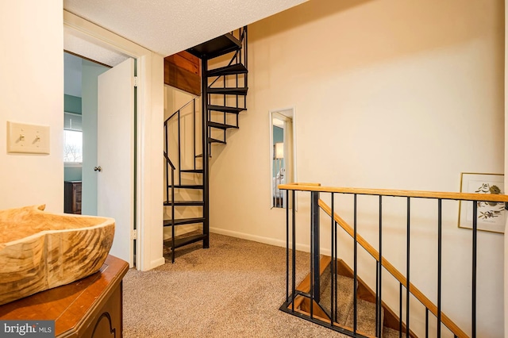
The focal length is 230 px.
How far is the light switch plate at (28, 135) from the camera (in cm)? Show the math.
Opposite edges: (6, 137), (49, 137)
True span: about 18.9 cm
Span in pixels = 49 - 6 = 43 px
Distance from the camera = focal length * true span / span in pixels = 230 * 18.9 / 43 = 101.1 cm
